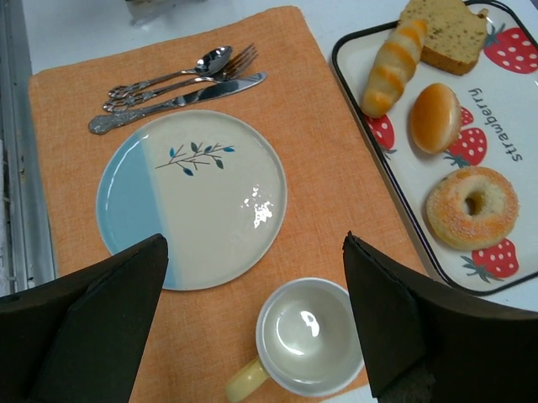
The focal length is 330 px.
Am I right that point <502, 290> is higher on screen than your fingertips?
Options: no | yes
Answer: no
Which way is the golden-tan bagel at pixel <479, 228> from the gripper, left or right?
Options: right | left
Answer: right
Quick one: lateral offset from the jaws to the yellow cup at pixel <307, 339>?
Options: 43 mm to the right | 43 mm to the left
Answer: 43 mm to the right
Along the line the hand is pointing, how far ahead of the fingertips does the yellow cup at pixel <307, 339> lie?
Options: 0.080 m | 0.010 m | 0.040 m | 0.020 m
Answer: 0.020 m
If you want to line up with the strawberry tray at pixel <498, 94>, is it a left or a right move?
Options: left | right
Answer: right
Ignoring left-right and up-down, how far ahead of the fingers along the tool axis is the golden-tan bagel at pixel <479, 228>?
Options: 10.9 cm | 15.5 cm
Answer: 10.9 cm
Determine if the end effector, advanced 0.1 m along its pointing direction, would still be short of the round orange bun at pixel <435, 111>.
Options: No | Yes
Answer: Yes
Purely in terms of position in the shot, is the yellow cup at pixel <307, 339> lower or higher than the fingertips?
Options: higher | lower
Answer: lower
